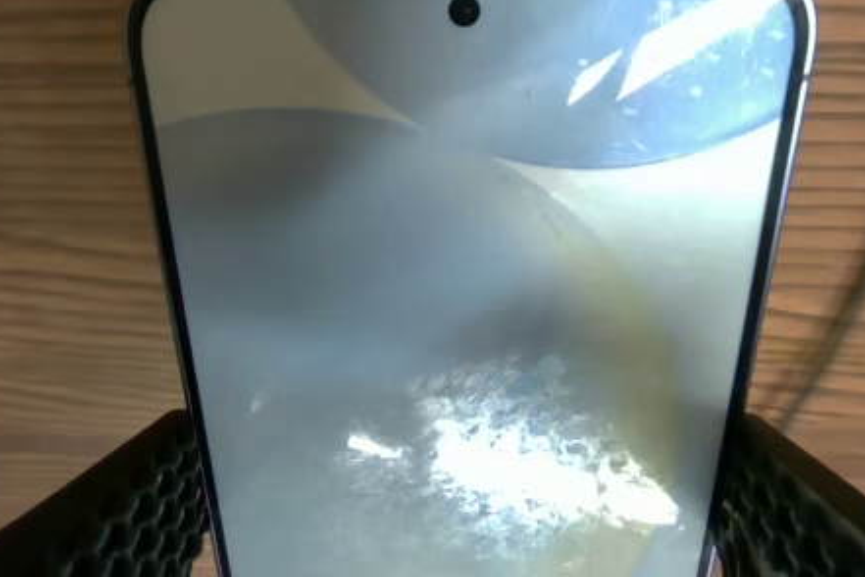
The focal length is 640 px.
- In gripper terms, how much left/right and up/down until the tool tip points at the phone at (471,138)? Give it in mm. Answer in JSON. Count right and up as positive.
- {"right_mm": 4, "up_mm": 49}
